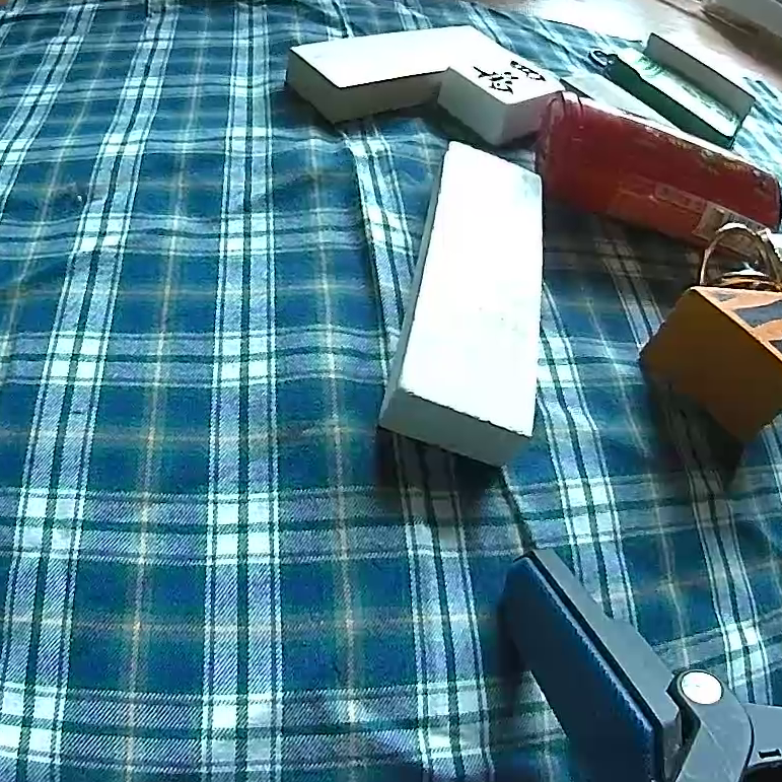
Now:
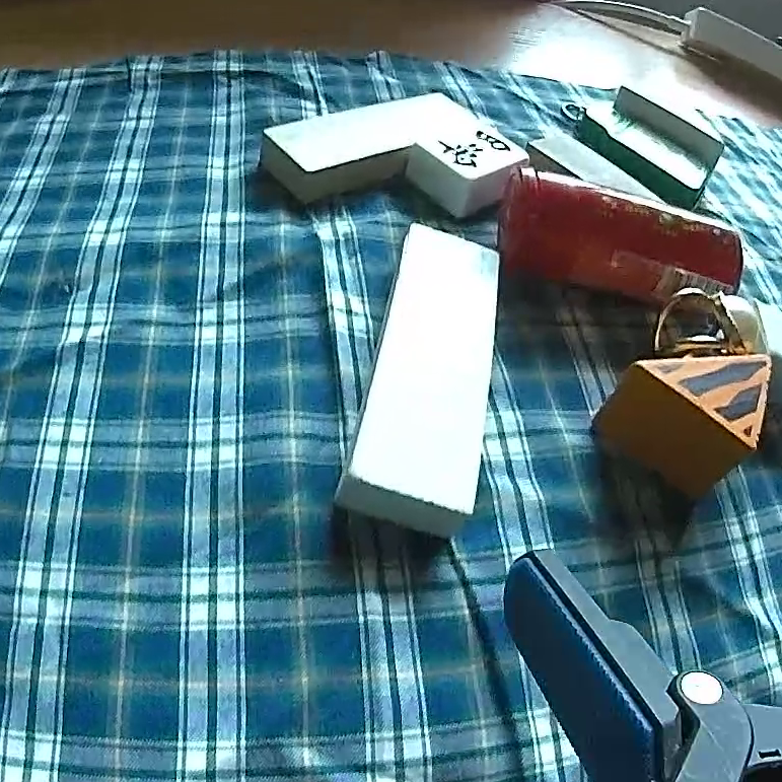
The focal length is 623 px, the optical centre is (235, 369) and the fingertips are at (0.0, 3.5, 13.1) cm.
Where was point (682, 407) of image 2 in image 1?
[738, 337]
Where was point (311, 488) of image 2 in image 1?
[353, 407]
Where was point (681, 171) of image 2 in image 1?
[713, 119]
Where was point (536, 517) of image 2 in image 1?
[590, 449]
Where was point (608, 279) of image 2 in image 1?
[648, 214]
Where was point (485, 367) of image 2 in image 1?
[533, 290]
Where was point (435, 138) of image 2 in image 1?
[469, 64]
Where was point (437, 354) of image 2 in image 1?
[482, 274]
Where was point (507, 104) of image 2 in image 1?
[536, 45]
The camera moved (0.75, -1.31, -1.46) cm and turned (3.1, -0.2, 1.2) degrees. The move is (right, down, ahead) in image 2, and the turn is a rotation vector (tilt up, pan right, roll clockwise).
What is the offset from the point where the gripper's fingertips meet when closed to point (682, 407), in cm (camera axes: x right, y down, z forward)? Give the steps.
Match in image 1: (738, 337)
Lens distortion: too large to triangulate
Depth by eye ≈ 12.5 cm
Right of the camera ≈ 11.1 cm
Down from the camera ≈ 1.0 cm
From the fingertips = (right, down, depth) − fingertips = (11.1, 1.0, 12.5) − (0.0, 3.5, 13.1) = (11.1, -2.5, -0.6) cm
If I closed now, would that point be between the fingertips? no
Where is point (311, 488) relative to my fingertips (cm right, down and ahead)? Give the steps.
Match in image 1: (353, 407)
Lens distortion: small
Without the rotation = (353, 407) rotated by (-3.1, 0.2, -1.2) degrees = (357, 438)
Parallax in y = 438 − 488 = -50 px
Pixels from centre = 438 − 369 = 69 px
Depth = (focal length × move down − pixels from centre × move ahead) ÷ parallax = (623 × (-1.31) − 69 × (-1.46)) ÷ (-50) = (-816.13 − (-100.74)) ÷ (-50) = -715.39 ÷ (-50) = 14.3 cm
Right of the camera = (x − centre x) × depth ÷ focal length = (311 − 235) × 14.3 ÷ 623 = 1.7 cm
Down from the camera = (y − centre y) × depth ÷ focal length = (488 − 369) × 14.3 ÷ 623 = 2.7 cm
From the fingertips = (right, down, depth) − fingertips = (1.7, 2.7, 14.3) − (0.0, 3.5, 13.1) = (1.7, -0.8, 1.2) cm
If I closed now, would that point be between the fingertips? maybe
